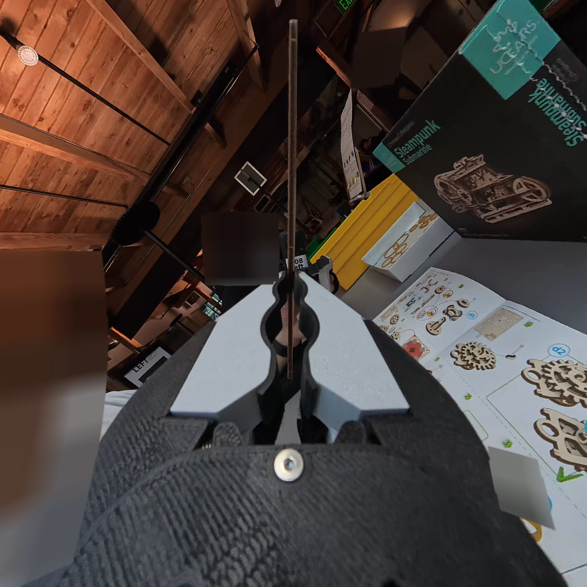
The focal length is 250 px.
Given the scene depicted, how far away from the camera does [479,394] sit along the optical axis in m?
0.175

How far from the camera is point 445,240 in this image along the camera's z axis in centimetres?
37.6

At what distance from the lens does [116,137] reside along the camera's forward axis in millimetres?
3079

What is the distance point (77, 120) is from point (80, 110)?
0.102 m

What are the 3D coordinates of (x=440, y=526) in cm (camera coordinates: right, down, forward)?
(2.5, 4.0, 4.2)

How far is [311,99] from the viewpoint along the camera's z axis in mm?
4634

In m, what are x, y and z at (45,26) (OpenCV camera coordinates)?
(-1.926, -2.079, 1.915)

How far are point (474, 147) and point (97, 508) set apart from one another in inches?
10.78

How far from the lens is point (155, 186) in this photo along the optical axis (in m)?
3.719

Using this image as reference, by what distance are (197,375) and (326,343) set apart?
0.042 meters

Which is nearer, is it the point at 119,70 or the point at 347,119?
the point at 347,119

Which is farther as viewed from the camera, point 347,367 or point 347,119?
point 347,119

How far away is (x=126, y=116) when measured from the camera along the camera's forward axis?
2902mm

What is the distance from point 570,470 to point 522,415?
0.032 metres

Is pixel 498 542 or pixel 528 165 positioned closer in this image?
pixel 498 542

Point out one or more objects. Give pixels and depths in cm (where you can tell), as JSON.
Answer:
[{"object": "yellow bin", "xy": [365, 228], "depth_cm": 57.0}, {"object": "thin wooden sheet", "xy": [292, 142], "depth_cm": 12.3}, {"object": "white tray", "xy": [409, 241]}]

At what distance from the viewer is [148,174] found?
3.945m

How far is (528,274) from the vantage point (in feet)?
0.705
